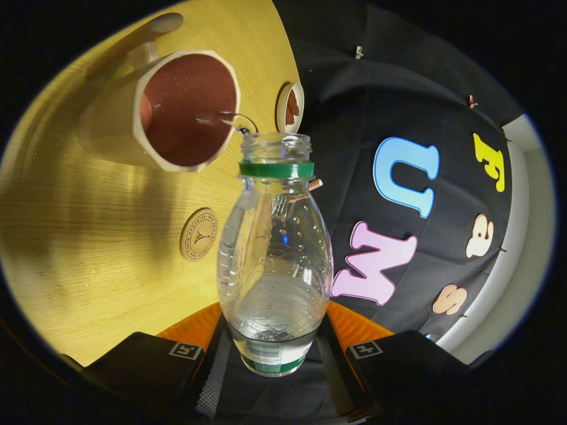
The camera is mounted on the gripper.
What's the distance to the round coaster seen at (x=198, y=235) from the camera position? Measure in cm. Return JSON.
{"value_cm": 27.5}

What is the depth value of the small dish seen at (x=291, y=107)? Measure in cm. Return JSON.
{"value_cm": 49.5}

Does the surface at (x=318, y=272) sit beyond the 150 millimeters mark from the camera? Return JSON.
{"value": false}

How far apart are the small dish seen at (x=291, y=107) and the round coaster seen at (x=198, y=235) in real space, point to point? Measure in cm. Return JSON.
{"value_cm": 47.8}

